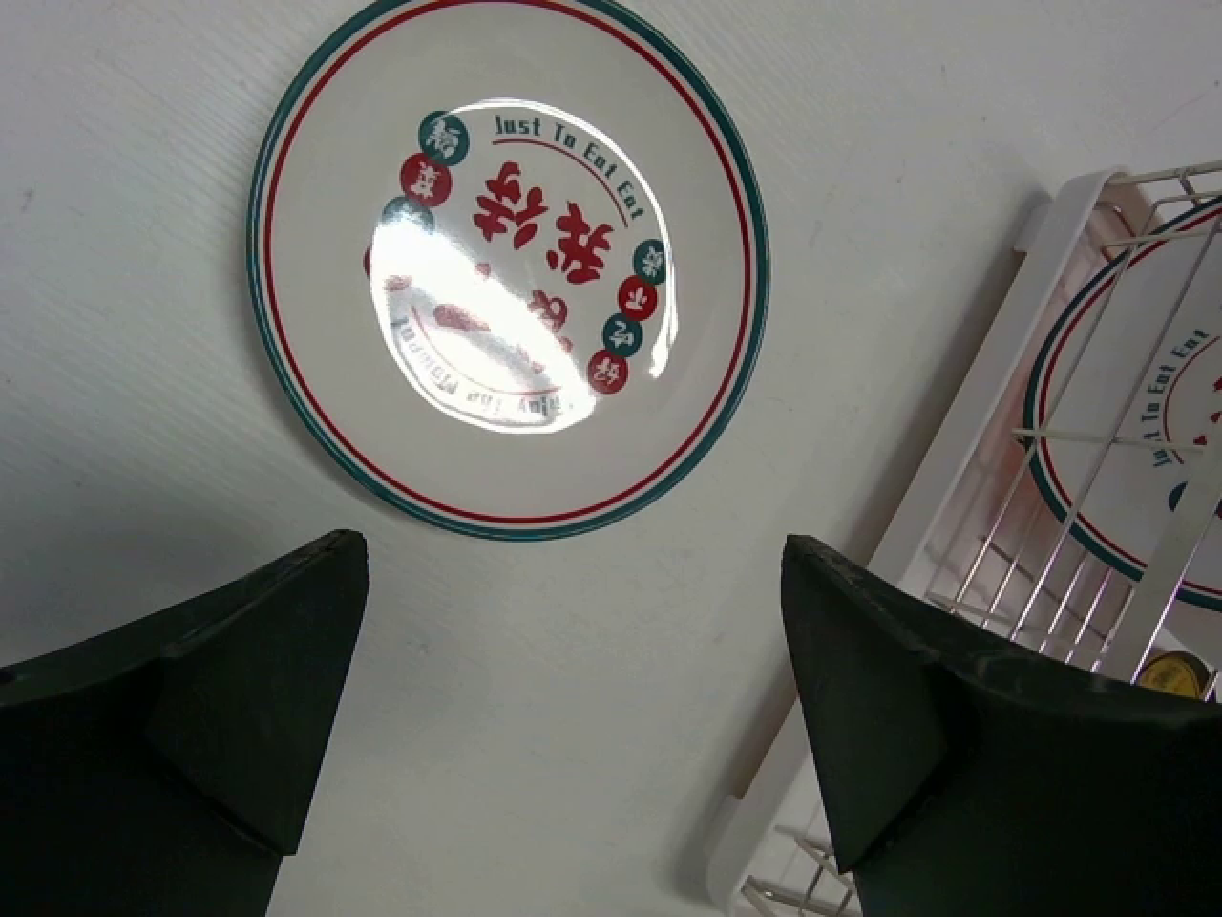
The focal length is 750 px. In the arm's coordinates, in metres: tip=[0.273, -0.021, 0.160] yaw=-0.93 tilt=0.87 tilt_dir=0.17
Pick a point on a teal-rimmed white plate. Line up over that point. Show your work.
Teal-rimmed white plate: pixel (1146, 451)
Going straight down, the gripper lands at: (406, 467)
Error right in the image ≈ 0.299 m
Error up in the image ≈ -0.001 m
Image right, in the arm's axes = (cos(yaw), sin(yaw)) = (cos(-0.93), sin(-0.93)) = (0.598, -0.802)
Image up, in the arm's axes = (-sin(yaw), cos(yaw)) = (0.802, 0.598)
Move = error right × image right + error up × image up = 0.299 × (0.598, -0.802) + (-0.001) × (0.802, 0.598) = (0.178, -0.240) m
New position = tip + move = (0.273, -0.021) + (0.178, -0.240) = (0.451, -0.261) m
Distance to move = √(0.178² + (-0.240)²) = 0.299 m
Lined up before the move (within 0.02 m)? 0.299 ≥ 0.02, so no
